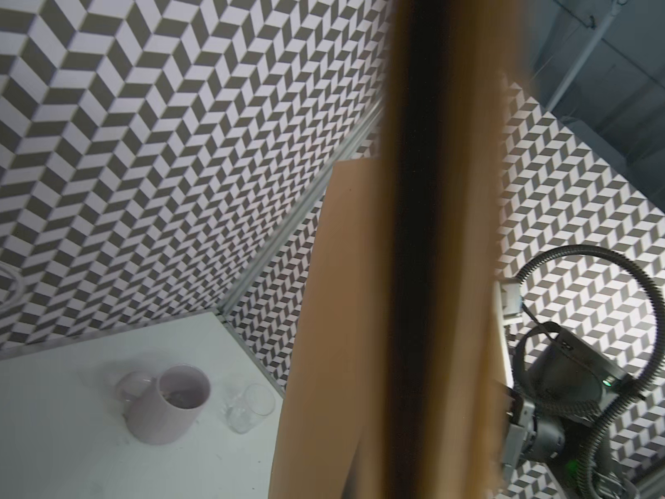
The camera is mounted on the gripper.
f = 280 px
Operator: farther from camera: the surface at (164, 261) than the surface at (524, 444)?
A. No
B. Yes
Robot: B
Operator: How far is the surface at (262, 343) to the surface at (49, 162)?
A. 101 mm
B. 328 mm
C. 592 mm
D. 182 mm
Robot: C
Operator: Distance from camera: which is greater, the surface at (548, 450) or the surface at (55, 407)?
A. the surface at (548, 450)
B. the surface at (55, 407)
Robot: B
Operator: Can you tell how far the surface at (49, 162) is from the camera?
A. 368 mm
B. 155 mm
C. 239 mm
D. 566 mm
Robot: A
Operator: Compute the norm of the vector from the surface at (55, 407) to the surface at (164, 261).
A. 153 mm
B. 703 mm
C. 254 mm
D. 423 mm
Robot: C
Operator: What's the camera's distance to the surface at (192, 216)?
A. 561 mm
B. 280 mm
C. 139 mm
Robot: A
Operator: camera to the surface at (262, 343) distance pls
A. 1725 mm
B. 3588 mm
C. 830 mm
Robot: C
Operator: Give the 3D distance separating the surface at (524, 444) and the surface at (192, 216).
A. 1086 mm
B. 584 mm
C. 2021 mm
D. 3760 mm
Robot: B
